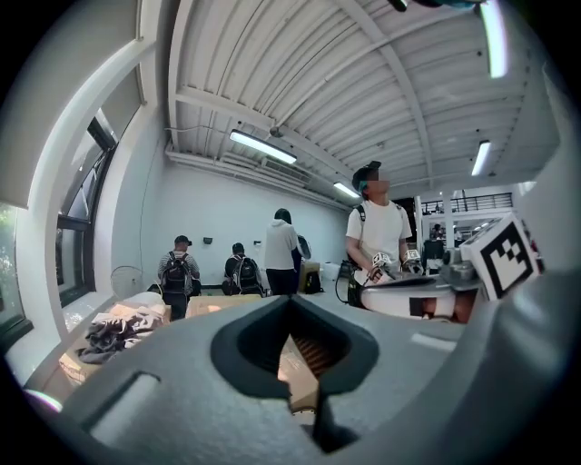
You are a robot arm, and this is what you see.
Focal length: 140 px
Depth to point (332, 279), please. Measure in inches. Depth: 164.9in.
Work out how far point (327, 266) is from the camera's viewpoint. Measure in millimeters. Roughly 4277mm from the viewpoint.
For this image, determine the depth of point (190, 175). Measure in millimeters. I'd say 2414mm.
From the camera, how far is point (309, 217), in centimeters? 434.2cm, roughly.
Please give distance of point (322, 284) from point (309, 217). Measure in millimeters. I'd say 2080mm.
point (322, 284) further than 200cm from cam Yes
